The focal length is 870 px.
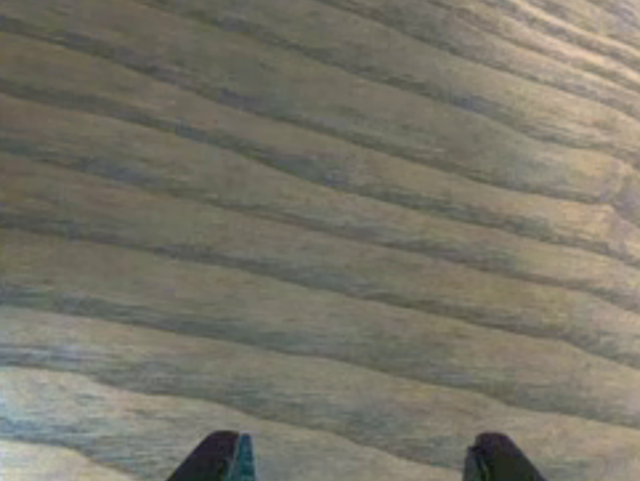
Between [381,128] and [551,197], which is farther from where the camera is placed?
[551,197]

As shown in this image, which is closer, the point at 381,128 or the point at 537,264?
the point at 381,128

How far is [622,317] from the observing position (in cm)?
21.2

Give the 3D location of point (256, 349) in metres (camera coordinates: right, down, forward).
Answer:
(-0.012, 0.020, 0.162)

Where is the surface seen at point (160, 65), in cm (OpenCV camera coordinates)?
(-2.6, -2.9, 14.0)

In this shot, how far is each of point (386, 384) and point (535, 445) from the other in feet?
0.162

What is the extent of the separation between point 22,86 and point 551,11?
108 millimetres

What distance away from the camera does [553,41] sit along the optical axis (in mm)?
180

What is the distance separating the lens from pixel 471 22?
16.8 centimetres

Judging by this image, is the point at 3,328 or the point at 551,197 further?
the point at 551,197

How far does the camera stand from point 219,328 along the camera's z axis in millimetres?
157

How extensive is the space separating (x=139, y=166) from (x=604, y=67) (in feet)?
0.355

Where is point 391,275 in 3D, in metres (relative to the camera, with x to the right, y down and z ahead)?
(0.014, 0.007, 0.173)

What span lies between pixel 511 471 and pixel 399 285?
0.092 metres

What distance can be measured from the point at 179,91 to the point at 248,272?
0.035 meters

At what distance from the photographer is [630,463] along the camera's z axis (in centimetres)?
22.7

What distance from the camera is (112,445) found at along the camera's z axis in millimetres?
152

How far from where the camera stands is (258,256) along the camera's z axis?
0.516 feet

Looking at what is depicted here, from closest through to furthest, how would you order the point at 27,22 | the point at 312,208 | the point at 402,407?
the point at 27,22 → the point at 312,208 → the point at 402,407

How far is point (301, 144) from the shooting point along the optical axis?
0.512 ft

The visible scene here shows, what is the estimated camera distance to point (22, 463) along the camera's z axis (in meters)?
0.145

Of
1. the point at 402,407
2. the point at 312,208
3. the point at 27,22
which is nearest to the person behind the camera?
the point at 27,22
